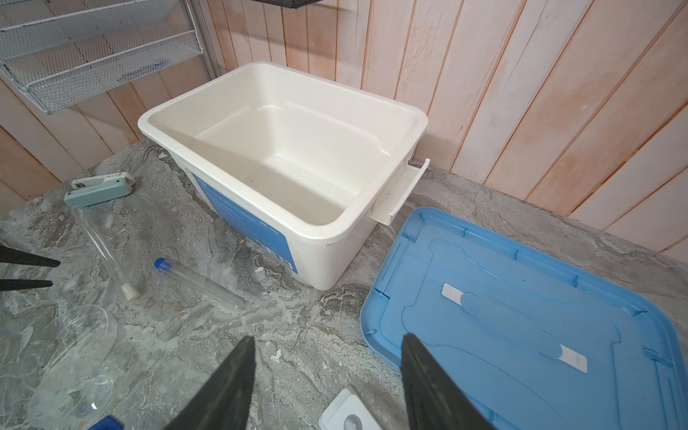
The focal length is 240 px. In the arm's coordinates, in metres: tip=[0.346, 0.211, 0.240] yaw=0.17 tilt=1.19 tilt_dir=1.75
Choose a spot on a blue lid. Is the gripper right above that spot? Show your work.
Blue lid: at (557, 350)
Where the gripper would land: (331, 404)
Offset right in the picture ≈ 0.274 m
Offset up in the picture ≈ 0.047 m
Picture right, in the arm's axes = (cos(yaw), sin(yaw)) = (cos(0.17), sin(0.17)) = (0.986, 0.169)
Picture up, in the arm's axes = (-sin(yaw), cos(yaw)) = (-0.169, 0.986)
Move = offset right · picture right + offset up · picture up = 0.274 · (0.986, 0.169) + 0.047 · (-0.169, 0.986) = (0.262, 0.093) m
Goal = tip + move = (0.346, 0.211) + (0.262, 0.093) = (0.608, 0.304) m
Length of the move = √(0.262² + 0.093²) = 0.278 m
Lined up (within 0.02 m)? 0.278 ≥ 0.02, so no
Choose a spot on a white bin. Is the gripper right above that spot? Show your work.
White bin: at (292, 148)
Where the gripper would land: (331, 404)
Offset right in the picture ≈ -0.073 m
Offset up in the picture ≈ 0.397 m
Picture right, in the arm's axes = (cos(yaw), sin(yaw)) = (cos(0.17), sin(0.17)) = (0.986, 0.169)
Picture up, in the arm's axes = (-sin(yaw), cos(yaw)) = (-0.169, 0.986)
Move = offset right · picture right + offset up · picture up = -0.073 · (0.986, 0.169) + 0.397 · (-0.169, 0.986) = (-0.139, 0.379) m
Goal = tip + move = (0.346, 0.211) + (-0.139, 0.379) = (0.207, 0.590) m
Length of the move = √((-0.139)² + 0.379²) = 0.404 m
Lined up (within 0.02 m)? 0.404 ≥ 0.02, so no
